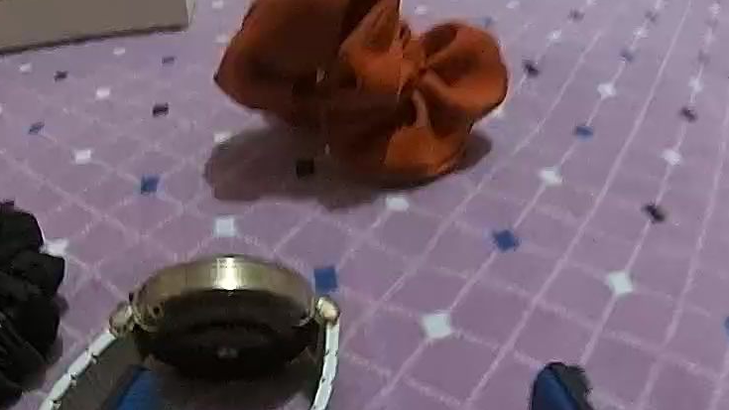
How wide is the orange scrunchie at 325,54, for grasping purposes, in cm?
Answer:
It measures about 4.7 cm.
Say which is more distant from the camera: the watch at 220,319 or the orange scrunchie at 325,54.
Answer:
The orange scrunchie is farther.
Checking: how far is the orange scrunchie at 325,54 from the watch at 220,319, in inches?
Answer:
About 3.2 in apart.
